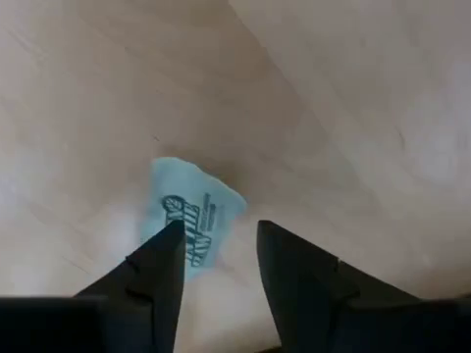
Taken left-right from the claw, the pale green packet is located 0.9 cm left.
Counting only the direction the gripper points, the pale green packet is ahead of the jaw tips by 2.1 cm.
